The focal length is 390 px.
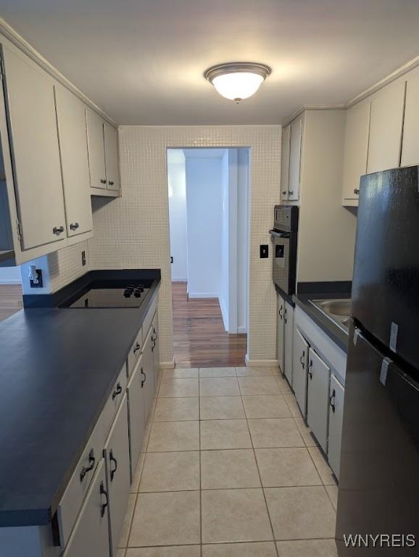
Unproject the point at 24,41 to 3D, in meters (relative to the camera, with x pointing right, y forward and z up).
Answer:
(-0.74, 1.55, 0.95)

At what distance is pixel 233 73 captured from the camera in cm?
186

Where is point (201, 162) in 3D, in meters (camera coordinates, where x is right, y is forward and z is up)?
(-0.12, 6.28, 1.89)

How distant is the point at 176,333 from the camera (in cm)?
485

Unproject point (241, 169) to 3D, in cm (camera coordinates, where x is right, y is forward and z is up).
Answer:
(38, 455, 128)

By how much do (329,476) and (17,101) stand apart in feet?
8.26

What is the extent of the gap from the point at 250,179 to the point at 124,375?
2.21 meters

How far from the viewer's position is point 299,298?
295 cm

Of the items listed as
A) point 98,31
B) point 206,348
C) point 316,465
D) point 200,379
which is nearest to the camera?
point 98,31

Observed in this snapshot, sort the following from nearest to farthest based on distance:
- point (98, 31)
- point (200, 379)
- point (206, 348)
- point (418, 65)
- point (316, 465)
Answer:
point (98, 31) → point (418, 65) → point (316, 465) → point (200, 379) → point (206, 348)

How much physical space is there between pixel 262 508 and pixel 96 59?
241 cm

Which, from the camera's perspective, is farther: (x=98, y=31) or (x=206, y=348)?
(x=206, y=348)

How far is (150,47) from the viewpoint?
1.63 metres

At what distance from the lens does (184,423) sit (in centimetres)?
289

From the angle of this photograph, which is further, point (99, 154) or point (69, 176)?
point (99, 154)

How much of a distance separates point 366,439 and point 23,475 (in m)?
1.13

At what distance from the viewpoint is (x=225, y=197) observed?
5.16 metres

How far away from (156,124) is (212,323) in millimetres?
2788

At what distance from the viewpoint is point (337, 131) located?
110 inches

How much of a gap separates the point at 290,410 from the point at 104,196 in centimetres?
228

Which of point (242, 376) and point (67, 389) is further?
point (242, 376)

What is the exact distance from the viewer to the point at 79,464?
3.99ft

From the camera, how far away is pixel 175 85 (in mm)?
2162
